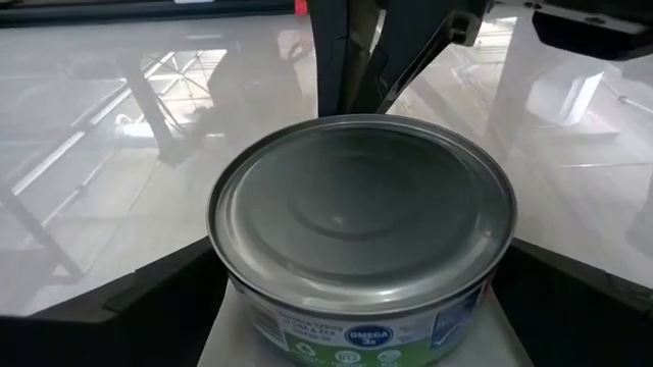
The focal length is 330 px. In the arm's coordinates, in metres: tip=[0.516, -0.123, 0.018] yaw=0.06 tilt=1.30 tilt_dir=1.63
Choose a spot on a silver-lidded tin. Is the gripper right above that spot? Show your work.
Silver-lidded tin: pixel (362, 229)
Where the gripper would land: (360, 244)
Offset right in the image: about -0.002 m
Offset up in the image: about -0.014 m, after correcting for the viewing angle (in raw pixels, the point is above the landing spot)
Image right, in the arm's axes = (cos(yaw), sin(yaw)) = (cos(0.06), sin(0.06)) = (0.998, 0.060)
Image up, in the arm's axes = (-sin(yaw), cos(yaw)) = (-0.060, 0.998)
Move = offset right * image right + offset up * image up = -0.002 * (0.998, 0.060) + (-0.014) * (-0.060, 0.998) = (-0.001, -0.014) m
Target = tip + move = (0.516, -0.123) + (-0.001, -0.014) = (0.515, -0.137) m
Distance to move = sqrt((-0.001)^2 + (-0.014)^2) = 0.014 m
Lined up (within 0.02 m)? 0.014 < 0.02, so yes
